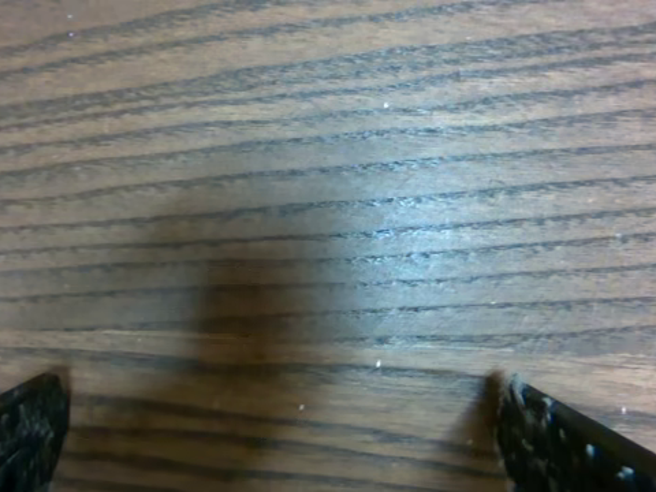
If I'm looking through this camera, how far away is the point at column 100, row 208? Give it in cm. roughly 10 centimetres
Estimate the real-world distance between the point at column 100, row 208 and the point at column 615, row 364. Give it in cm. roughly 12 centimetres
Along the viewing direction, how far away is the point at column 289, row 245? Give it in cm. roughly 10 centimetres
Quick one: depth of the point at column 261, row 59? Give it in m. roughly 0.10 metres
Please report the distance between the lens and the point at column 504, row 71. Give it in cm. roughly 11 centimetres
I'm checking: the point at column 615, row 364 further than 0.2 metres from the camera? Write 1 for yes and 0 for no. 0
